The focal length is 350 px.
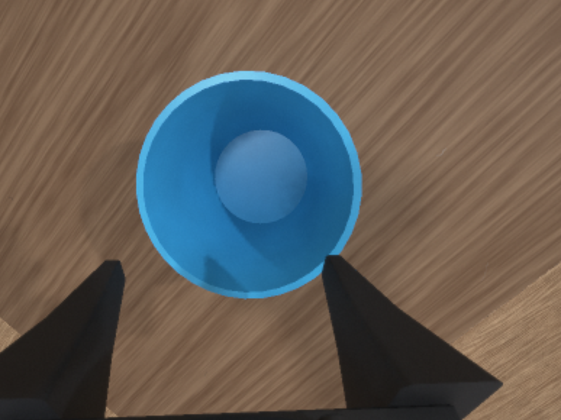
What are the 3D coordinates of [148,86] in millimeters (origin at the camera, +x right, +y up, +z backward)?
(-85, 77, -215)

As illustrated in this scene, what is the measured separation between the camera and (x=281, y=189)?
0.220 metres

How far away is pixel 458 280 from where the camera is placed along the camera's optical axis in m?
0.232

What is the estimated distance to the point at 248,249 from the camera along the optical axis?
0.610 feet

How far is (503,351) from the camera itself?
120.2 cm

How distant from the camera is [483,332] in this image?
1193mm

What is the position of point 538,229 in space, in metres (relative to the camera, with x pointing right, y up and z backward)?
(0.148, -0.014, -0.226)

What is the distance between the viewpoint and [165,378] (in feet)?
0.816

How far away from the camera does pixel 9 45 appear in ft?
0.694

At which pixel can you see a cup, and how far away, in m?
[248, 184], 0.220 m

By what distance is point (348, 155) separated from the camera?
137mm
